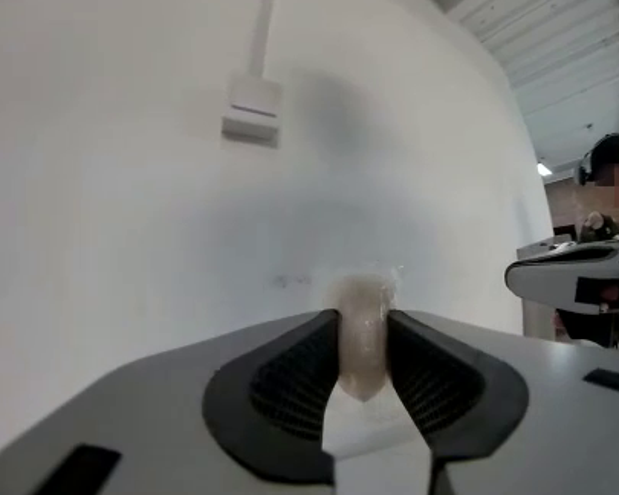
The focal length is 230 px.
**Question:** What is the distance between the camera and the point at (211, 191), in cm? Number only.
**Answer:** 31.4

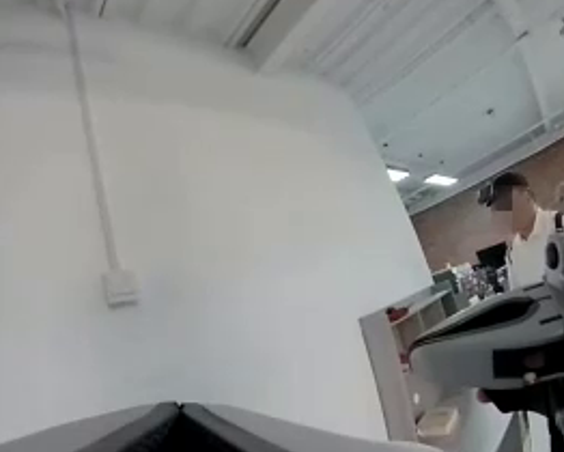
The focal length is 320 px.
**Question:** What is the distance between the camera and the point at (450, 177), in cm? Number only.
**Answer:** 562.6

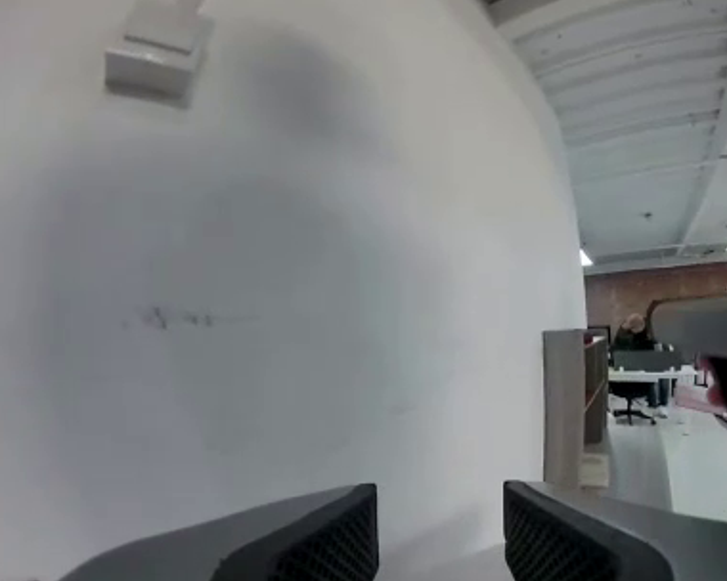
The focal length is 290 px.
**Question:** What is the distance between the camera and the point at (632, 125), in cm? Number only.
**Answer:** 144.6

